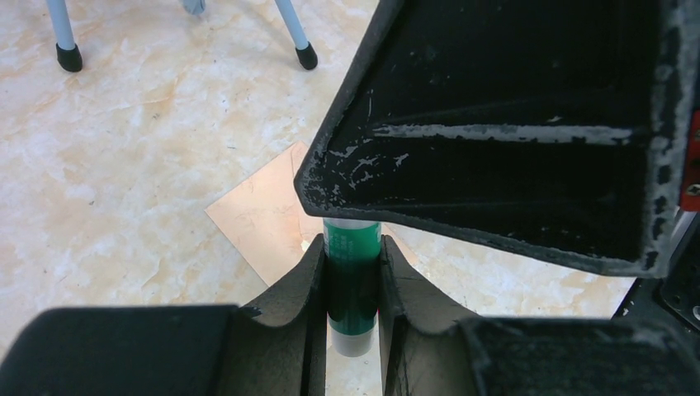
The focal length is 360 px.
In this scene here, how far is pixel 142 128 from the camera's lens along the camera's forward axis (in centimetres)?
34.6

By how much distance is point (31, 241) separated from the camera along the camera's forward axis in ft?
0.97

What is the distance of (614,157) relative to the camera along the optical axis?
0.180 ft

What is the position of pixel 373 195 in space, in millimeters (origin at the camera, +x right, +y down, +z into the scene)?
(4, -1, 87)

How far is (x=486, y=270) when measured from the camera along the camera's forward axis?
323 millimetres

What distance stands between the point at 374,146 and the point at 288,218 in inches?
9.96

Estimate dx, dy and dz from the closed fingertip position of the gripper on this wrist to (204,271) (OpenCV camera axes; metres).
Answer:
(-0.128, 0.042, 0.151)

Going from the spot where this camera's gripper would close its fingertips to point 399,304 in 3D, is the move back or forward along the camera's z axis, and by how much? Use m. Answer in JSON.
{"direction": "back", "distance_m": 0.065}

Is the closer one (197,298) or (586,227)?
(586,227)

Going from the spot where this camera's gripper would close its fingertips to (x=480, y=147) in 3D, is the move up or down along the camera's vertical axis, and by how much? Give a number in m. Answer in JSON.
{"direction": "up", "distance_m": 0.029}

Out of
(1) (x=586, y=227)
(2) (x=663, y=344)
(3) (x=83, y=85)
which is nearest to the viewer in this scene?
(2) (x=663, y=344)

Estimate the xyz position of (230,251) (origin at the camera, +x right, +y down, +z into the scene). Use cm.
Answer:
(-10.8, 4.6, 30.9)

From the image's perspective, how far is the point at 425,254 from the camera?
0.32 meters

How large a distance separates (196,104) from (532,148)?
36.7 cm

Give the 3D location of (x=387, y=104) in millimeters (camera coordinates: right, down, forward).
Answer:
(7, -19, 74)

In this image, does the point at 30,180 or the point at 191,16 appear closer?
the point at 30,180

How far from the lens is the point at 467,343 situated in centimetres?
4.2

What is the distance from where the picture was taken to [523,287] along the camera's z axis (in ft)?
1.05

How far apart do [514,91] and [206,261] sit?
0.972 feet

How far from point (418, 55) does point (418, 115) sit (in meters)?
0.01

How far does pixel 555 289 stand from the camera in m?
0.32

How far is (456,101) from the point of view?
0.219 feet

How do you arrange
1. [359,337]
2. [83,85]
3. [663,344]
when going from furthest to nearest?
[83,85]
[359,337]
[663,344]

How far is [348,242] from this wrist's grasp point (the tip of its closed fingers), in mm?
39

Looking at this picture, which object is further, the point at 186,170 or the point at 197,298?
the point at 186,170

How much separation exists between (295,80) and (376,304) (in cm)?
31.3

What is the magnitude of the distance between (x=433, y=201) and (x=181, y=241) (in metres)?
0.29
